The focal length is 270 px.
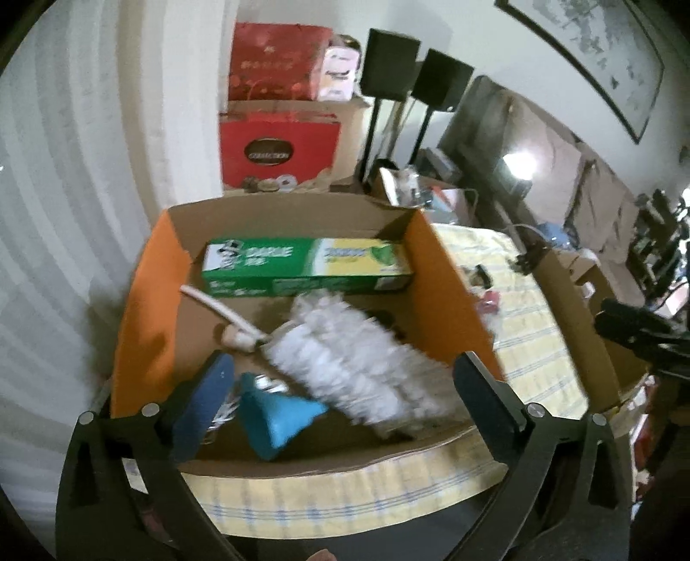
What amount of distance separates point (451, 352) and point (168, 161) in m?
0.388

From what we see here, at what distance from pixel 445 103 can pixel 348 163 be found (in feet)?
1.457

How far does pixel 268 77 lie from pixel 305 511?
71.8 centimetres

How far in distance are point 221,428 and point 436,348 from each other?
0.232 m

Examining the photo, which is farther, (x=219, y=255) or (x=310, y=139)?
(x=310, y=139)

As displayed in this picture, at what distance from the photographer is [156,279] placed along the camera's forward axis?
0.214 meters

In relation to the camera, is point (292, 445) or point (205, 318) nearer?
point (292, 445)

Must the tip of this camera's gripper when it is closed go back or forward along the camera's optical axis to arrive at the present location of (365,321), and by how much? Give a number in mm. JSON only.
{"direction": "forward", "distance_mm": 108}

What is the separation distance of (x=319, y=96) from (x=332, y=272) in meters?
0.548

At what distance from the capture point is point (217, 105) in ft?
1.166

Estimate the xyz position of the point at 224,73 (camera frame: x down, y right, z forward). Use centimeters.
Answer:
(-44.4, -23.9, 38.6)

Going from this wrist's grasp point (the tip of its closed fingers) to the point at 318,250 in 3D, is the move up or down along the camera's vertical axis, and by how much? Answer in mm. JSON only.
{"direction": "up", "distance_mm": 75}

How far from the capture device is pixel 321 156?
582 millimetres

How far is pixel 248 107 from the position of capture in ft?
1.551

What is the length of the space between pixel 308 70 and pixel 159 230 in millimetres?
519

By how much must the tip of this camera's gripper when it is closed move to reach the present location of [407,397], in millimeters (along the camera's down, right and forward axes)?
(57, 56, 72)

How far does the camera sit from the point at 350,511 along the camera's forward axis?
17.3 centimetres

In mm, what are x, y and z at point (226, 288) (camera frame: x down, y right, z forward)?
(3, -121, 271)

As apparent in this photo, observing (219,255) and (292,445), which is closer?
(292,445)

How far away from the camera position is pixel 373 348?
218mm

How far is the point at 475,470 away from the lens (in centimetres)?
20.4

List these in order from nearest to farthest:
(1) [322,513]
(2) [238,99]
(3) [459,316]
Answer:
(1) [322,513], (3) [459,316], (2) [238,99]

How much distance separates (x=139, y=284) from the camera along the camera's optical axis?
0.600 ft

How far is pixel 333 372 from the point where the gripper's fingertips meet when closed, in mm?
80

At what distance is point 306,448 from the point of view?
204mm

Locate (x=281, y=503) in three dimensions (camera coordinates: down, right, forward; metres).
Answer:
(0.186, -0.049, 0.170)

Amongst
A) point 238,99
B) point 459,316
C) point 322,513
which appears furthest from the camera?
point 238,99
